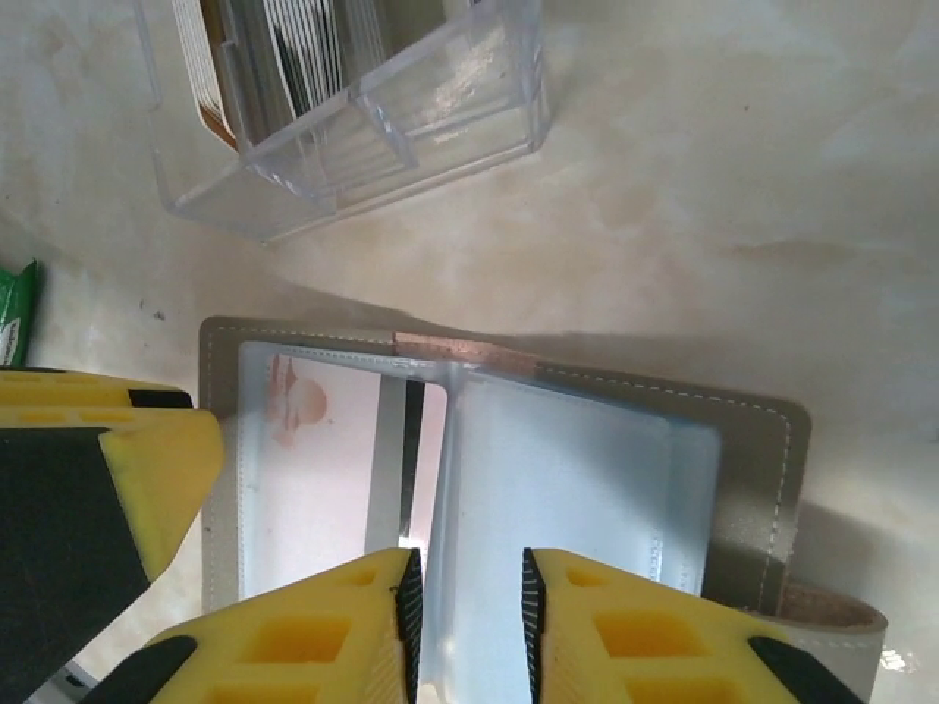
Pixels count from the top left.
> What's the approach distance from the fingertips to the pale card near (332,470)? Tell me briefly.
Something like 6.7cm.
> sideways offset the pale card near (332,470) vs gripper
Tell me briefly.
From here, 4.0cm to the left.
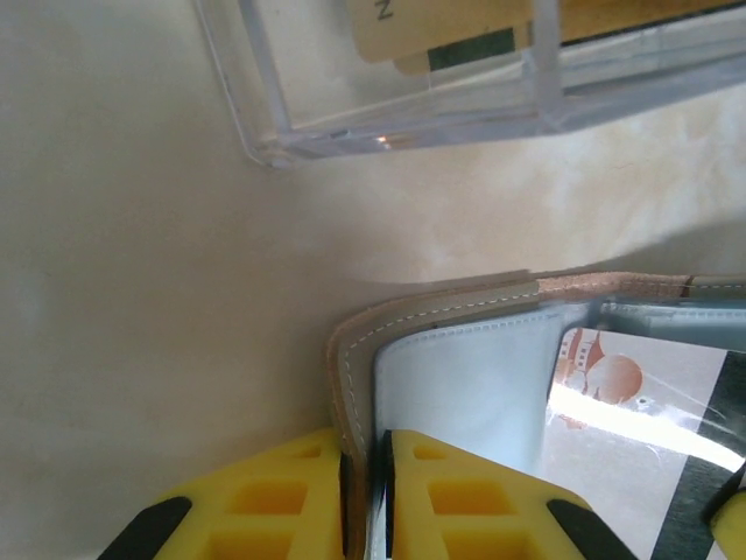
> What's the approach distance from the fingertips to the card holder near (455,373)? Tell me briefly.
Something like 1.3cm.
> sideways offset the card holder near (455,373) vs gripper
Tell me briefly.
From here, 1.9cm to the right.
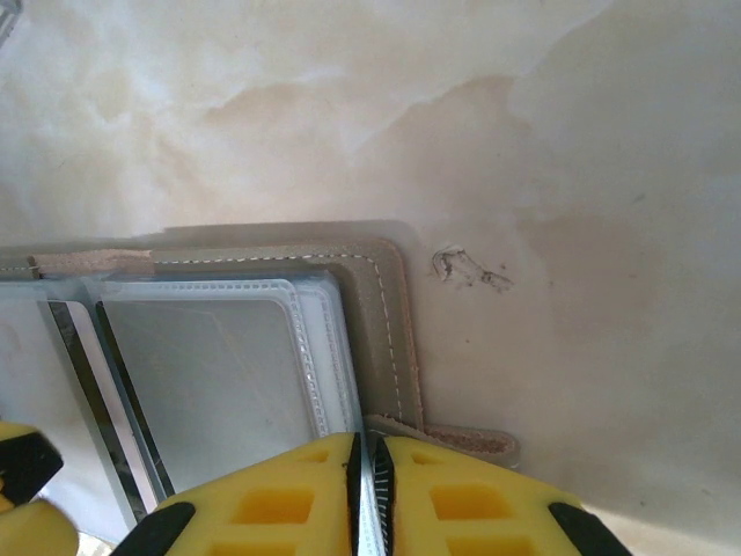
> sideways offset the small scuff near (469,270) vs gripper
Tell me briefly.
From here, 1.7cm to the right.
